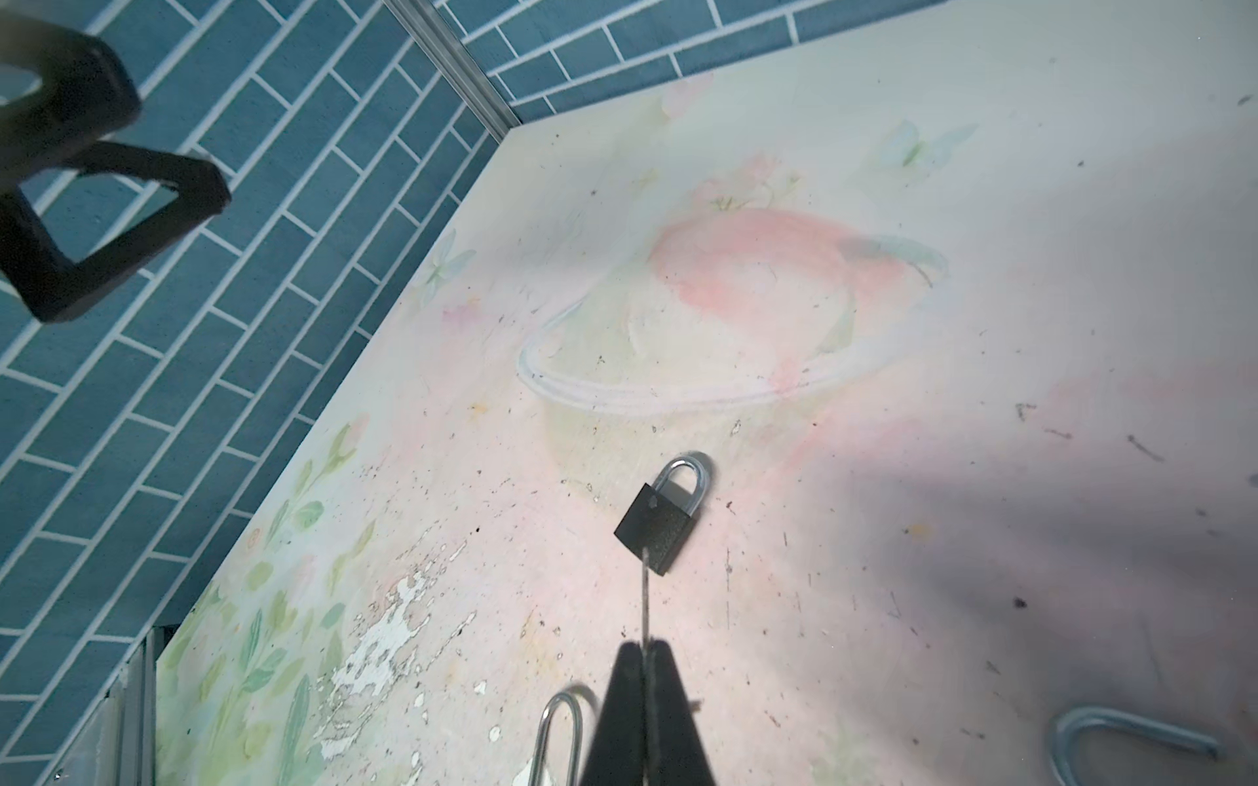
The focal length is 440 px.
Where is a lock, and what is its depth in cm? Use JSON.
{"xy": [657, 525], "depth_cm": 20.5}
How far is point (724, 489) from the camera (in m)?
0.207
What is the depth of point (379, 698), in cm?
26.8
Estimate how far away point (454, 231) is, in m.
0.544
